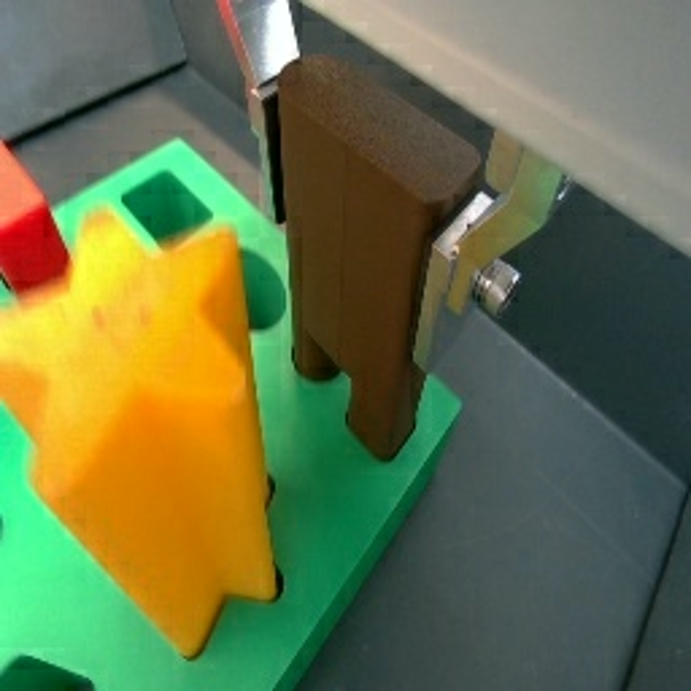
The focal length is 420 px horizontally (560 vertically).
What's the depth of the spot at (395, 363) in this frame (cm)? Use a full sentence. In this image, the depth of the spot at (395, 363) is roughly 14.0 centimetres.
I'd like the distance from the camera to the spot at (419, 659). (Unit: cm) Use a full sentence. In camera coordinates, the spot at (419, 659) has a depth of 19.1 centimetres.
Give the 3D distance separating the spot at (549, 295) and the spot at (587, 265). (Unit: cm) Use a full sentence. Measured point to point, the spot at (549, 295) and the spot at (587, 265) are 2.7 centimetres apart.
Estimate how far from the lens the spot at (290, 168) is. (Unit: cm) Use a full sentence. Relative to the camera, the spot at (290, 168) sits at a depth of 13.2 centimetres.
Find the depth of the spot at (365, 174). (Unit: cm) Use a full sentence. Seen from the camera, the spot at (365, 174) lies at a depth of 10.9 centimetres.
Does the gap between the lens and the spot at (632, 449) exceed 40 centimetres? no
